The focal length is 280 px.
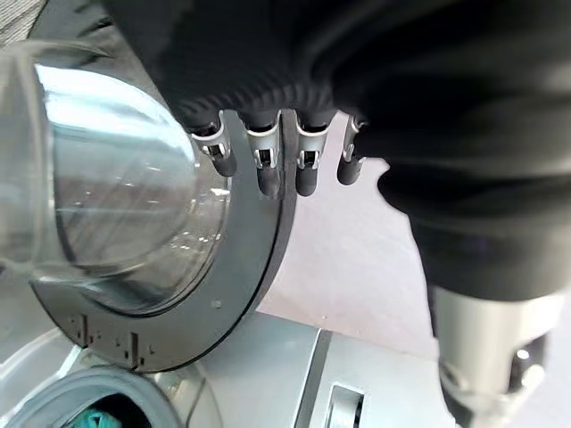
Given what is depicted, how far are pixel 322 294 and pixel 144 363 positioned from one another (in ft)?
1.903

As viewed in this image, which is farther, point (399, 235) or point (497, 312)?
point (399, 235)

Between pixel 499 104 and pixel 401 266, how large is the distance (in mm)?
864

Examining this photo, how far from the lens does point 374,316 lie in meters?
0.782

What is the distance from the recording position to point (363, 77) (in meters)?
0.054

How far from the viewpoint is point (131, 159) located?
280 mm

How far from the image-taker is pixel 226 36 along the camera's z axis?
61mm

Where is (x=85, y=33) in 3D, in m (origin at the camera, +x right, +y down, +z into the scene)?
(-0.223, -0.215, 0.299)

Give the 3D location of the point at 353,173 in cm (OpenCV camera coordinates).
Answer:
(3.8, -3.5, 16.6)

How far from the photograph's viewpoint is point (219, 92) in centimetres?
7.9

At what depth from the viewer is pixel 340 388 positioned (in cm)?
28.9

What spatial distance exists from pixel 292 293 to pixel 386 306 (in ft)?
0.906

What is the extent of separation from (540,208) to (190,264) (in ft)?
0.965

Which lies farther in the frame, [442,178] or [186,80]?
[186,80]

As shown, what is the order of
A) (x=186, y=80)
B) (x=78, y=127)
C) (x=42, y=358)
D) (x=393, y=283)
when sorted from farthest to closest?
(x=393, y=283)
(x=42, y=358)
(x=78, y=127)
(x=186, y=80)

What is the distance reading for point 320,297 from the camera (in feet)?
2.731

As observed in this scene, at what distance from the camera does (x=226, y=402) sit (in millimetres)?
303

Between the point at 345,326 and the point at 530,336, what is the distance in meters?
0.765

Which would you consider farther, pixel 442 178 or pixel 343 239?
pixel 343 239

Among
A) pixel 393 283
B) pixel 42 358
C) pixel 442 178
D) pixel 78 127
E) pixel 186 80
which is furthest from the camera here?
pixel 393 283

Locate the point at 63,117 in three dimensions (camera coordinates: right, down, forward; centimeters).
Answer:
(-21.0, -10.6, 25.7)

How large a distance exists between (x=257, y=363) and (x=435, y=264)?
29.7 cm

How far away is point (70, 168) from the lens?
0.869 ft
